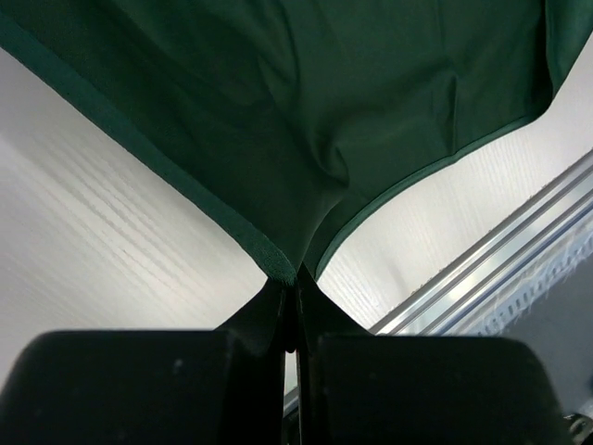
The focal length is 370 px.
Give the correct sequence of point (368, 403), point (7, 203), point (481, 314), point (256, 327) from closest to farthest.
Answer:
point (368, 403) < point (256, 327) < point (7, 203) < point (481, 314)

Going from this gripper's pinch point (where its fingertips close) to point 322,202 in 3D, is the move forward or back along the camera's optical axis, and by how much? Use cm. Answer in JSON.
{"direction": "forward", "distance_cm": 8.2}

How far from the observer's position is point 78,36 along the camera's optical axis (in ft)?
0.53

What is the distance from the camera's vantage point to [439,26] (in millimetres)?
228

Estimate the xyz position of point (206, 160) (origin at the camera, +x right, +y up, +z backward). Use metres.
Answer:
(-0.050, 0.035, -0.199)

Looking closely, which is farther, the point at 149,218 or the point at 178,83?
the point at 149,218

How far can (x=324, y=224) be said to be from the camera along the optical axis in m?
0.25

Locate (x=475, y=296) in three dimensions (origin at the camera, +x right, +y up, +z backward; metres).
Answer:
(0.180, -0.072, -0.365)

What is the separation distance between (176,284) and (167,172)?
76 millimetres

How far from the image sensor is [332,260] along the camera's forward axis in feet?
0.91

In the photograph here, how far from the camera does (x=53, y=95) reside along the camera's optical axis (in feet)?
0.56

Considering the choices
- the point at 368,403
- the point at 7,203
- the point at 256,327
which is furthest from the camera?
the point at 7,203

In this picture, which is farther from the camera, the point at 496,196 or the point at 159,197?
the point at 496,196

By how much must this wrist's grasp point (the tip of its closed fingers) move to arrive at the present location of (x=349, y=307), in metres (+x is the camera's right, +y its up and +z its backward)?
(0.047, -0.051, -0.155)

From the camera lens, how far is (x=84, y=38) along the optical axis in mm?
162

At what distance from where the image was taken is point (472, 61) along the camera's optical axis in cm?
24.8

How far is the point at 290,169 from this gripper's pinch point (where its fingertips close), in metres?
0.09

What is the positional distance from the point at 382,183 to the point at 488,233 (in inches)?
5.82

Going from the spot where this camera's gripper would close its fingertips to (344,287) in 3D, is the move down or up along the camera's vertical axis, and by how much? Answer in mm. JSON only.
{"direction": "down", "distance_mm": 33}

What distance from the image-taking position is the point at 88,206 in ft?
0.65

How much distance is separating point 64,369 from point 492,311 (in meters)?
0.43

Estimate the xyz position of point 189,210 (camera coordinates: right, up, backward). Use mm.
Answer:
(-65, 8, -220)

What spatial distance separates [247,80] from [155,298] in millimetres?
146

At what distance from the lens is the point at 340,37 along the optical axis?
20.7 centimetres

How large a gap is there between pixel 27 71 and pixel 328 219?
7.04 inches

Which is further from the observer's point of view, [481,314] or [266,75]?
[481,314]

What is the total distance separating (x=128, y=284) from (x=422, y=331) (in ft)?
0.88
